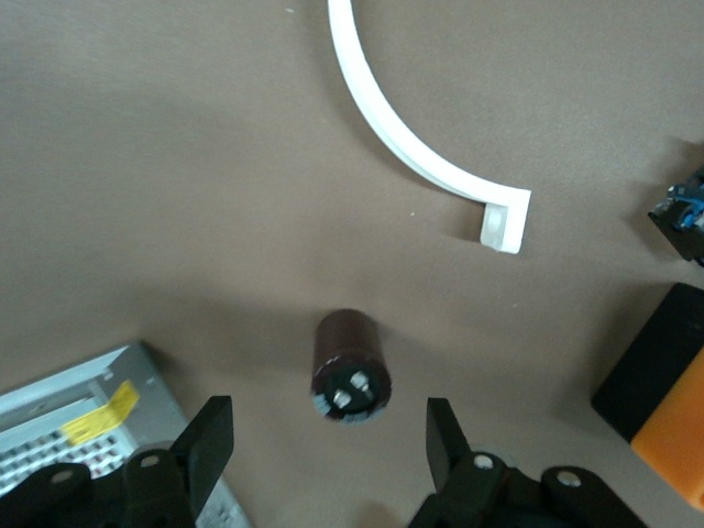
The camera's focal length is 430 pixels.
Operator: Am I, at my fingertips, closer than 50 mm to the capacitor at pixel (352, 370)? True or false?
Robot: true
